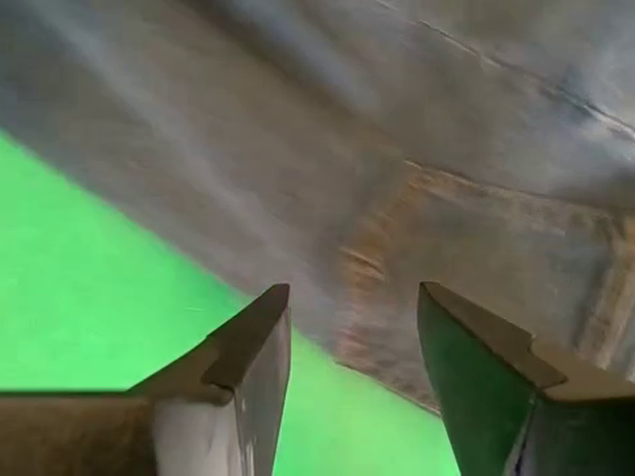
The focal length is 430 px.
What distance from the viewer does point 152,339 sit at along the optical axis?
0.219 m

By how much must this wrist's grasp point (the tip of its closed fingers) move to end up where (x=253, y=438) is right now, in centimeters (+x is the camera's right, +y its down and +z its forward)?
(-1.9, 1.2, -4.2)

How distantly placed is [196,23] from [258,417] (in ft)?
0.646

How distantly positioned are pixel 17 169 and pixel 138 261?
0.241ft

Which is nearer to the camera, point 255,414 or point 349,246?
point 255,414

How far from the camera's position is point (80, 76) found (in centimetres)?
20.3

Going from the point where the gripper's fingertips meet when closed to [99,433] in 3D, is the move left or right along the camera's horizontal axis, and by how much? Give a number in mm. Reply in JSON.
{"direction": "left", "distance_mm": 27}

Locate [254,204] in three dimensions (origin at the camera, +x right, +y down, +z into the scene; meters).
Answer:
(-0.032, -0.017, 0.218)

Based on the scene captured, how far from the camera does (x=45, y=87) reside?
0.205 metres

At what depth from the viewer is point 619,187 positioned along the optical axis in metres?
0.254

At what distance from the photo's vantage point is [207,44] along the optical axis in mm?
209

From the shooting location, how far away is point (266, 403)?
76 mm

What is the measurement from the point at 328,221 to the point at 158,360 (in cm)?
11.3

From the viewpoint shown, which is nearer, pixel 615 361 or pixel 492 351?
pixel 492 351

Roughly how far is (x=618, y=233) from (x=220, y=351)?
253 mm

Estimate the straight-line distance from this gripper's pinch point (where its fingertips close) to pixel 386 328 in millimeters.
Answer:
123

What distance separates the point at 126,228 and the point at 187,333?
63 mm

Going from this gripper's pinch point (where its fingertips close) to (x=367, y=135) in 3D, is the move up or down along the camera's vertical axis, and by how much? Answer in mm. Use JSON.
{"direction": "up", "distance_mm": 74}

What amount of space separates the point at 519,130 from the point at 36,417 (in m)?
0.263

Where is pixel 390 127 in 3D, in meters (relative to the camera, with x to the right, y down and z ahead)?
(0.040, -0.060, 0.235)

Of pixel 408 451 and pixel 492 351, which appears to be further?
pixel 408 451

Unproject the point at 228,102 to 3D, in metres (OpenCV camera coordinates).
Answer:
(-0.044, -0.067, 0.213)

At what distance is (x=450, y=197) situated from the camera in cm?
23.1

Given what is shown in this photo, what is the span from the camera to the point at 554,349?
0.070 metres

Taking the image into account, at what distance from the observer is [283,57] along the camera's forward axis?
21.5 centimetres
